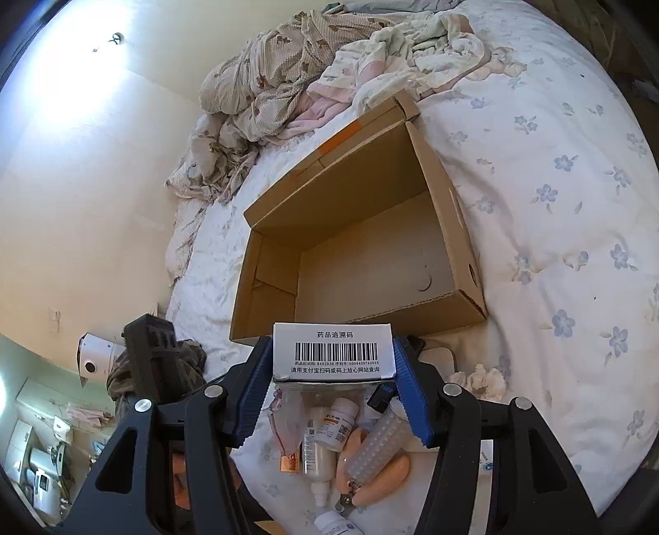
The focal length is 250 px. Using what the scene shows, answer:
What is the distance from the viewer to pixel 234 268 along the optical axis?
645mm

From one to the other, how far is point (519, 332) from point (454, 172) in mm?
189

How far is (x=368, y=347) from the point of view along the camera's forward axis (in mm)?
107

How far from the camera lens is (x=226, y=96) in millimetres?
654

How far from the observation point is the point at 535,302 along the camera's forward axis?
15.2cm

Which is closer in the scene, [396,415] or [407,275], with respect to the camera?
[396,415]

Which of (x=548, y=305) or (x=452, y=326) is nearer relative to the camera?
(x=548, y=305)

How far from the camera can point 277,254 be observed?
413 millimetres

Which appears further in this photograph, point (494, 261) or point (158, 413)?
point (494, 261)

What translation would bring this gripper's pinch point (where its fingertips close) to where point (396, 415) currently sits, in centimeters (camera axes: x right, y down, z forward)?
(5.5, 7.8, 6.3)

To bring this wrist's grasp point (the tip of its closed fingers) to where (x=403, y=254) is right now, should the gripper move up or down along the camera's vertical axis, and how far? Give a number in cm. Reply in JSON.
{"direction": "up", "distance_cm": 6.7}

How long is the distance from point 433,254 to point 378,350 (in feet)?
0.584

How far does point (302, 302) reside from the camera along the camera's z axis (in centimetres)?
39.0

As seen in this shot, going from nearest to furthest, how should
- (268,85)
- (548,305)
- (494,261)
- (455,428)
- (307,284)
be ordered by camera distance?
(455,428) → (548,305) → (494,261) → (307,284) → (268,85)

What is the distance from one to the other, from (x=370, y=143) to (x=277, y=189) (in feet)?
0.573

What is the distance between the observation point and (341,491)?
0.202 metres

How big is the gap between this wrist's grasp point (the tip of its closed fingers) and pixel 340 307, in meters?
0.195

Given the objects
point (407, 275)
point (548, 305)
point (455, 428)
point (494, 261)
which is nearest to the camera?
point (455, 428)

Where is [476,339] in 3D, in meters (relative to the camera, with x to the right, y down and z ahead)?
(0.121, 0.049, 0.182)

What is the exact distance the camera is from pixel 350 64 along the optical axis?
43.8 cm

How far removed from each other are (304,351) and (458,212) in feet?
0.630

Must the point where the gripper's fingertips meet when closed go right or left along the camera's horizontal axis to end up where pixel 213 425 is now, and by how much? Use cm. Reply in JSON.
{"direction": "left", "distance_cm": 3.4}

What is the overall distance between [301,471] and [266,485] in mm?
98

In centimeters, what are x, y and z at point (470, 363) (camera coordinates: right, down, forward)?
(11.6, 6.7, 17.9)

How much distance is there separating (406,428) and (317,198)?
0.286 meters

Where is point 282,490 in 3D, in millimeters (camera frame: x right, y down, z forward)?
(-64, 281, 252)

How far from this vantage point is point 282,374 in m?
0.101
